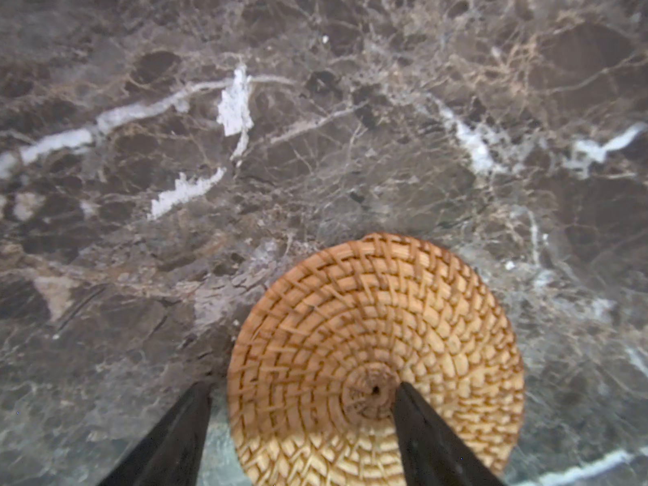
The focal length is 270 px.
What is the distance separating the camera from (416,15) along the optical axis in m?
0.10

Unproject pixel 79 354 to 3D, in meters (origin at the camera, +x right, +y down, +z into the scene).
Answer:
(-0.086, 0.037, 0.087)

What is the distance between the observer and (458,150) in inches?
4.01

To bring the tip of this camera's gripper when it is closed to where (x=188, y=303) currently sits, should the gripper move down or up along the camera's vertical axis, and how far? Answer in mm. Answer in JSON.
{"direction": "up", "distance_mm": 31}

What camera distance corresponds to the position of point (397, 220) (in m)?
0.10

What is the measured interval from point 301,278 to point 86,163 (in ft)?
0.27

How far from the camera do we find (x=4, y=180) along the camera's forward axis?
0.265 ft

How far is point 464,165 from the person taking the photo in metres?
0.10

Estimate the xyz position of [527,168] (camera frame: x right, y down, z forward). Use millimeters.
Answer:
(73, -25, 106)

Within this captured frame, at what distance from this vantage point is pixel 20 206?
8.2 centimetres

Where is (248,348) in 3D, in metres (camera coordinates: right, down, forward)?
(-0.026, 0.034, 0.091)

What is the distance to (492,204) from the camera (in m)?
0.10

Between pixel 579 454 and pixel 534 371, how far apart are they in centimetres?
3.6

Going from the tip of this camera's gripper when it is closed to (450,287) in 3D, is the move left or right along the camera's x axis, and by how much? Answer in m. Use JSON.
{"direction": "right", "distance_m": 0.054}

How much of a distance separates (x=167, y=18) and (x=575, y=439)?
205 millimetres

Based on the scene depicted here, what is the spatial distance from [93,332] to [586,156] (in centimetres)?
18.6

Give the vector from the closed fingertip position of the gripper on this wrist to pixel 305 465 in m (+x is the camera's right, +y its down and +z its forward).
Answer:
(0.003, 0.023, 0.002)

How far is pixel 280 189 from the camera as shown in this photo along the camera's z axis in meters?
0.09

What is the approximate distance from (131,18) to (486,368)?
0.537ft

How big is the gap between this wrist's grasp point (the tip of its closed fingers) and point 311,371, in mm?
11

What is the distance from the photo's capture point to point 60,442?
0.09 meters

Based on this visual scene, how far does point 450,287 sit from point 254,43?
0.337 ft
